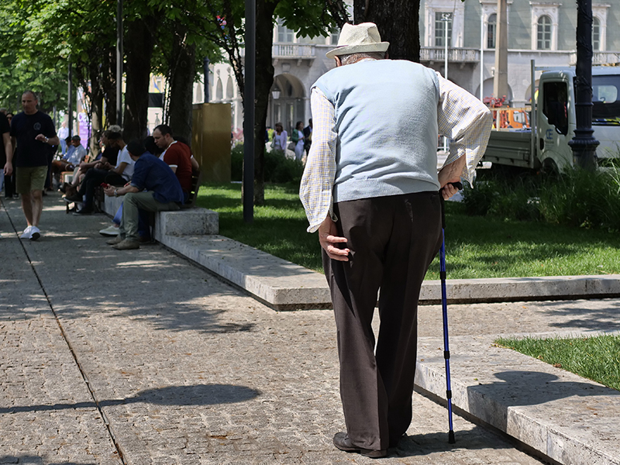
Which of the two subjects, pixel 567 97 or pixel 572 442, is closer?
pixel 572 442

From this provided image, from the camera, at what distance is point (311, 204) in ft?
14.4

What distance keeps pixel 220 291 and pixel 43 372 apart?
11.0ft

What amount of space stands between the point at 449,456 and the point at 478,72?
64254 mm

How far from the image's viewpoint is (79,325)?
7546 millimetres

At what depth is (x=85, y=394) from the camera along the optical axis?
5554 mm

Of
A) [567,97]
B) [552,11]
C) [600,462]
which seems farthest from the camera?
[552,11]

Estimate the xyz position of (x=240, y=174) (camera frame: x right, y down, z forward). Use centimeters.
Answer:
(-194, -162, 2830)

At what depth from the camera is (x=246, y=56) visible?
14.0 meters

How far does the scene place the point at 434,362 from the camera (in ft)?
18.4

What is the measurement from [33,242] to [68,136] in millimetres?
28086

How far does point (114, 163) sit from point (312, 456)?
13.6 m

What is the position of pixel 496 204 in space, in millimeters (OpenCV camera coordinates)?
(2886, -438, 15560)

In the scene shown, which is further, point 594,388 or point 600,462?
point 594,388

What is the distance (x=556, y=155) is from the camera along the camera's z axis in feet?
57.1

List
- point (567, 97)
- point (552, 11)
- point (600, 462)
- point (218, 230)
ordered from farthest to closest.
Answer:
point (552, 11)
point (567, 97)
point (218, 230)
point (600, 462)

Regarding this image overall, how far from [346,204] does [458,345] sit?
6.41 ft

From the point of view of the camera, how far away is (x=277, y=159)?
89.6ft

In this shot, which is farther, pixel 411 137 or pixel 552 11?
pixel 552 11

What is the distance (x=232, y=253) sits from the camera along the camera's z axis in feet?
35.0

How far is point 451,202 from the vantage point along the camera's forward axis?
59.2 ft

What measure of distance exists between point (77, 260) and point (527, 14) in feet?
200

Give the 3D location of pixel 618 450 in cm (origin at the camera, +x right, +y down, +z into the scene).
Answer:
(121, 86, 394)
